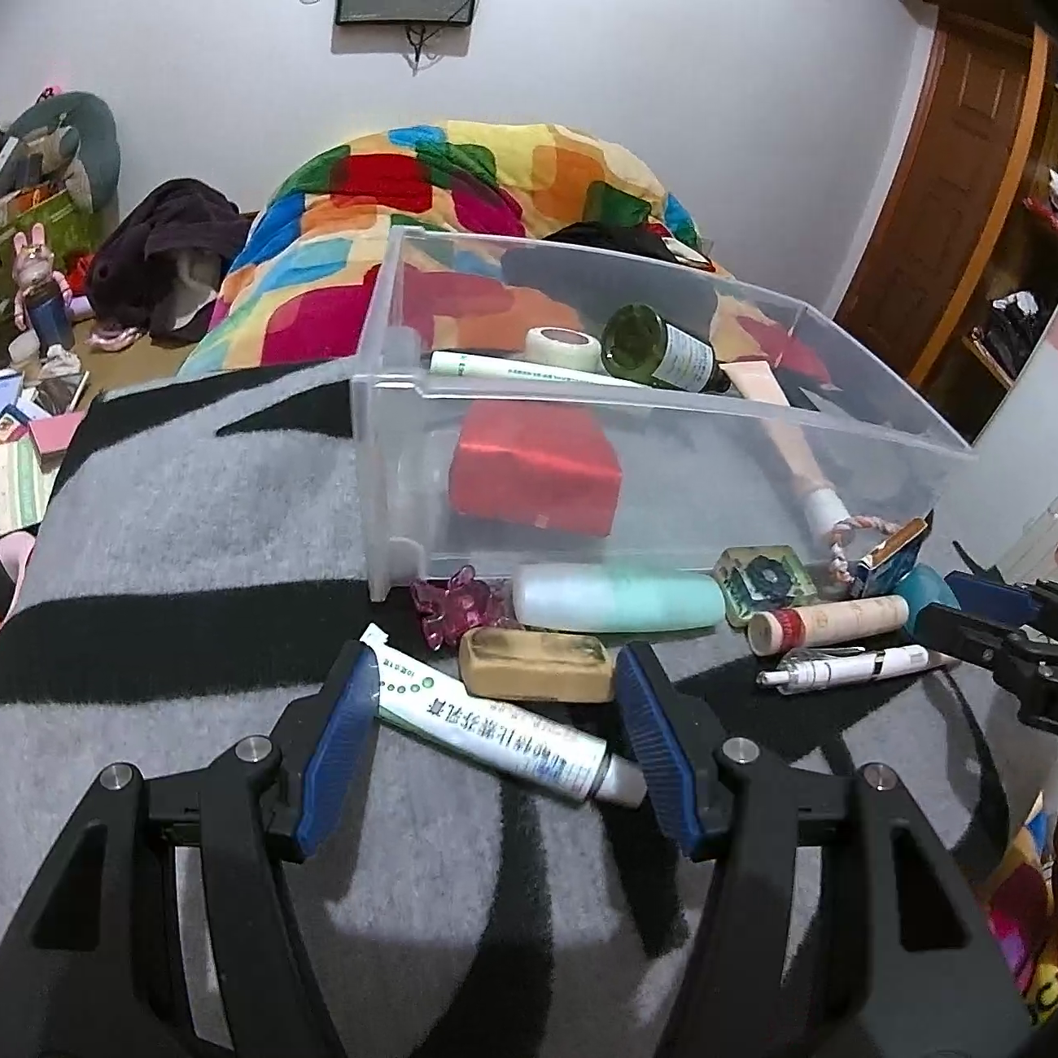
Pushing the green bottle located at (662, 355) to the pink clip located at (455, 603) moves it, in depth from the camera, closer
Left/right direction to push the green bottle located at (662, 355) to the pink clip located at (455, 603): left.
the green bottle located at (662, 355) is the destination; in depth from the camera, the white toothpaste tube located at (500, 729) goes farther
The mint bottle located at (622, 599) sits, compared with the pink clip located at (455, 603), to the right in the photo.
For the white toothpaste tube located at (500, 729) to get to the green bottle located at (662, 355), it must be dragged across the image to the right.
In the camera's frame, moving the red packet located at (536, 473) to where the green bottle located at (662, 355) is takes 6.7 centimeters right, 6.7 centimeters up and 9.1 centimeters forward.
